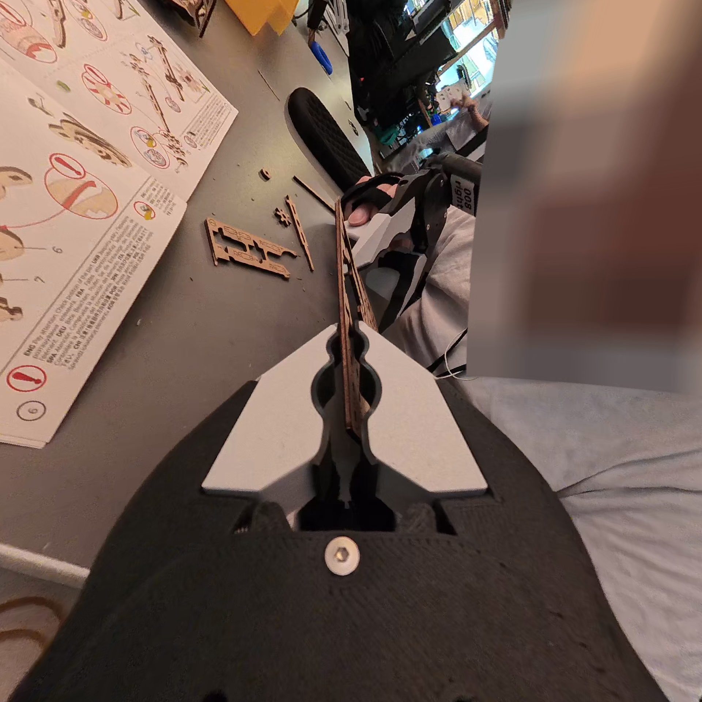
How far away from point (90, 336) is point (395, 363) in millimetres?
115

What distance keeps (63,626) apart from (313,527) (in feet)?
0.413

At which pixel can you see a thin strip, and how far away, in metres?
(301, 237), 0.274 metres

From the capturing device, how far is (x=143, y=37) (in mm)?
205

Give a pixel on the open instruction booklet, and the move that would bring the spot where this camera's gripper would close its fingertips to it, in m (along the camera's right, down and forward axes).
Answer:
[95, 190], offset (-0.106, -0.053, -0.030)

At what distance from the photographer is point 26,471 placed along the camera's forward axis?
0.092m

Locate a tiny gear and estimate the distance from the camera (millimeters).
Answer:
(282, 217), 260 millimeters

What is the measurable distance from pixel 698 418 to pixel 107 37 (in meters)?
0.499

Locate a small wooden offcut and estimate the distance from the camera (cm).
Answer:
[249, 246], 21.4 cm

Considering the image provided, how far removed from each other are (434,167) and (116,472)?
0.347 metres

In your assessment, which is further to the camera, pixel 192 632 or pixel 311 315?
pixel 311 315

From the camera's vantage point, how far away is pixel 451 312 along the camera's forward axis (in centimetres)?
37.2

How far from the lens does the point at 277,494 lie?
6.6cm

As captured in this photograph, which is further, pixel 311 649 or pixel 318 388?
pixel 318 388

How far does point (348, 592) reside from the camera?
46mm

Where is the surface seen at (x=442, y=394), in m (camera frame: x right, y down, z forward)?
(0.028, 0.013, 0.090)

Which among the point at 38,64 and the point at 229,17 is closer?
the point at 38,64

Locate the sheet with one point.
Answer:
(343,289)

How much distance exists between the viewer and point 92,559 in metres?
0.096

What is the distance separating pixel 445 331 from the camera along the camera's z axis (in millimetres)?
362

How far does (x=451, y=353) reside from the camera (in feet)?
1.158

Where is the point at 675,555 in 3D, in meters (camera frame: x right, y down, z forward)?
(0.253, 0.160, 0.230)
